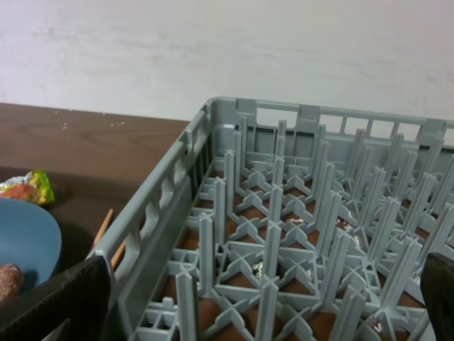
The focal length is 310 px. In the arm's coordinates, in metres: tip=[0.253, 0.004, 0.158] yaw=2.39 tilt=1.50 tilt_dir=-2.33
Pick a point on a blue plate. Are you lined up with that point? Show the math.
Blue plate: pixel (13, 231)
Spot straight below the gripper: below the image
Error right in the image ≈ -0.232 m
Error up in the image ≈ 0.154 m
Image right, in the arm's axes = (cos(yaw), sin(yaw)) = (cos(2.39), sin(2.39)) = (-0.731, 0.683)
Image up, in the arm's axes = (-sin(yaw), cos(yaw)) = (-0.683, -0.731)
Move = error right × image right + error up × image up = -0.232 × (-0.731, 0.683) + 0.154 × (-0.683, -0.731) = (0.064, -0.271) m
Goal = tip + move = (0.253, 0.004) + (0.064, -0.271) = (0.317, -0.267) m
Distance to move = √(0.064² + (-0.271)²) = 0.278 m
Lined up (within 0.02 m)? 0.278 ≥ 0.02, so no
